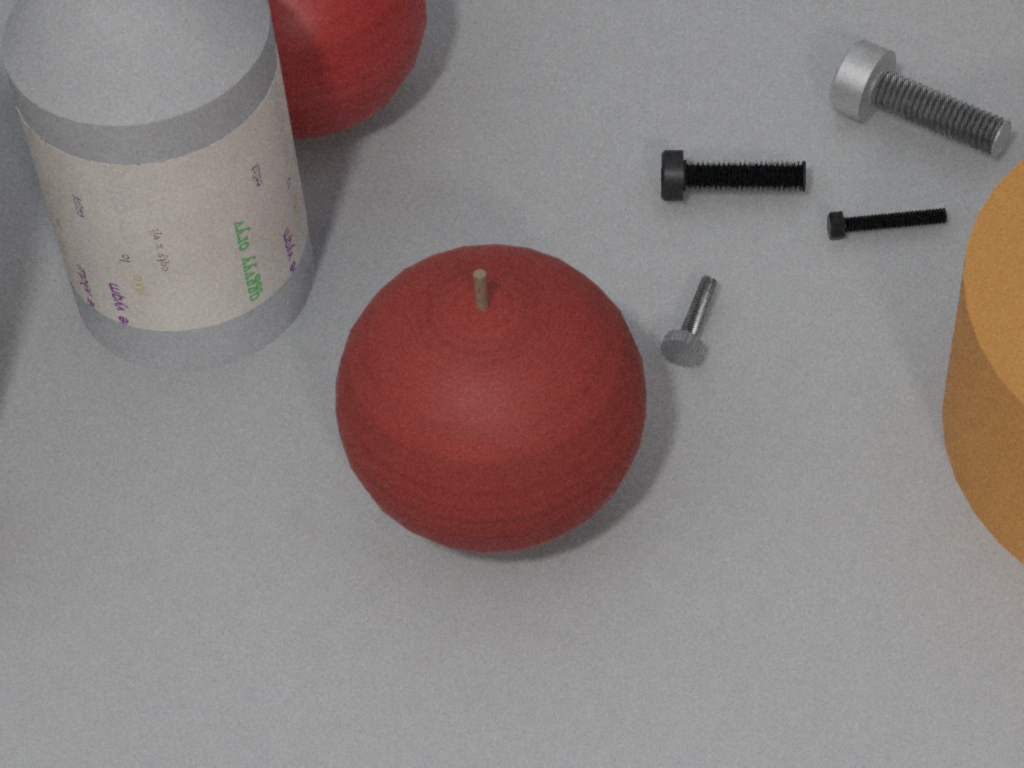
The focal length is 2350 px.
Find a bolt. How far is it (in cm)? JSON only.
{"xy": [907, 99], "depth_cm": 57.6}
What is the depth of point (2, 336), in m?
0.560
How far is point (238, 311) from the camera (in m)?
0.539
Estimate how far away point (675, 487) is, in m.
0.523
